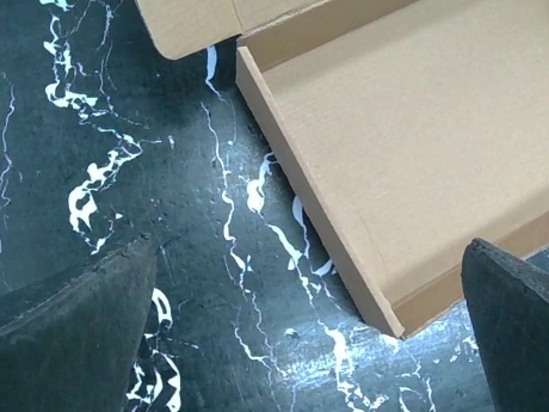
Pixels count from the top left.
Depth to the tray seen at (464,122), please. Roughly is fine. Around 0.35 m.
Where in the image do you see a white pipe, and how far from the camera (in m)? I'd need a view that shows the white pipe, and this one doesn't.
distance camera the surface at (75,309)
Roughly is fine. That's 0.10 m.
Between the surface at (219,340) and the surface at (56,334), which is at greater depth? The surface at (219,340) lies farther out.
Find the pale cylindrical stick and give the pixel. I'd need a view that shows the pale cylindrical stick, and this one doesn't.
